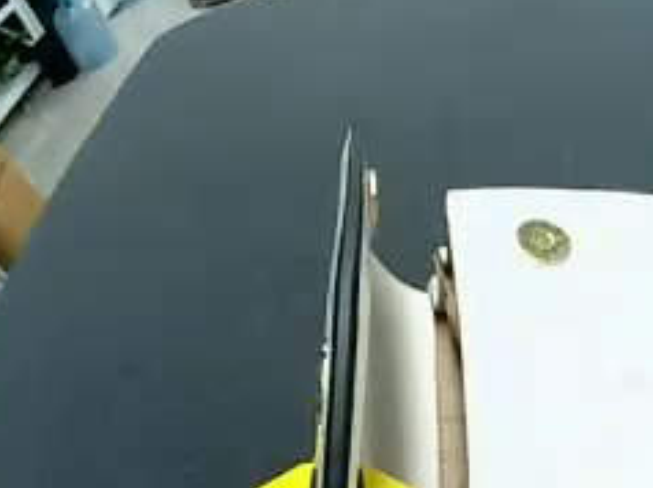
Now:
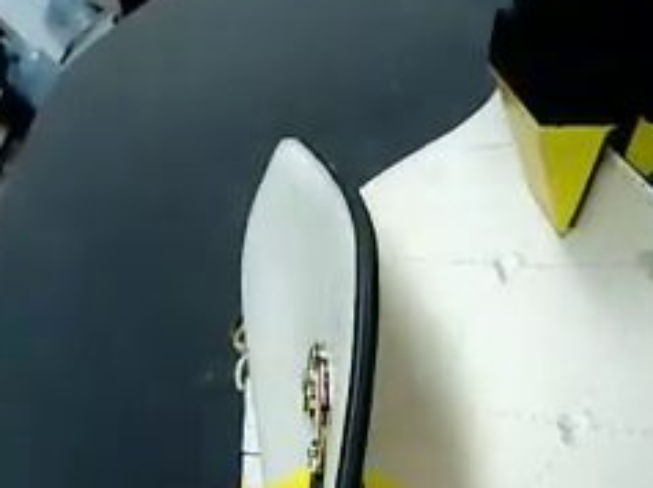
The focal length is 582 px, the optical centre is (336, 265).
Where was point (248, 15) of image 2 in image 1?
[404, 39]
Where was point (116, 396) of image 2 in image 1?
[262, 383]
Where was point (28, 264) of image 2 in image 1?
[132, 221]
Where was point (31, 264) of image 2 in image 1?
[136, 222]
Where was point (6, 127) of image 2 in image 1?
[39, 67]
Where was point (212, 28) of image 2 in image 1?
[362, 41]
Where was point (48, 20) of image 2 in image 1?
out of view
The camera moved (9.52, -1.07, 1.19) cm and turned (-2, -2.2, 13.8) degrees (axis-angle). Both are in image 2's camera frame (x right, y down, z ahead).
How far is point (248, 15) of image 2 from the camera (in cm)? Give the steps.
Same point in image 1: (404, 39)
Lens distortion: too large to triangulate
Estimated depth ≈ 42.8 cm
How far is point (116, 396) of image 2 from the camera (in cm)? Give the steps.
Same point in image 1: (262, 383)
Lens distortion: too large to triangulate
Estimated depth ≈ 26.4 cm
